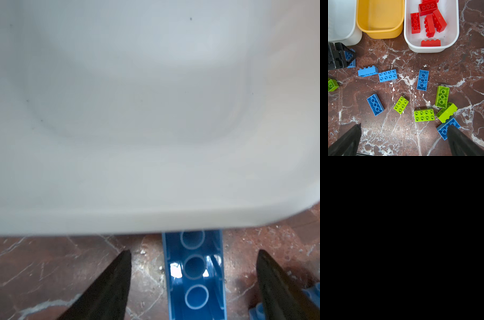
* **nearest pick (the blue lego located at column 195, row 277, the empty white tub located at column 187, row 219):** the empty white tub
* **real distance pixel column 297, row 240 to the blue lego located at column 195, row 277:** 8.4 cm
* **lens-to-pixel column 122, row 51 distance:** 10.5 cm
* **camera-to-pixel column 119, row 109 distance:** 10.7 cm
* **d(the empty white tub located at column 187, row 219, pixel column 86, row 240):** 9.1 cm
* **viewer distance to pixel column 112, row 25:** 10.4 cm
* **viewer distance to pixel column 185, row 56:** 10.4 cm
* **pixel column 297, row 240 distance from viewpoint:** 11.6 cm
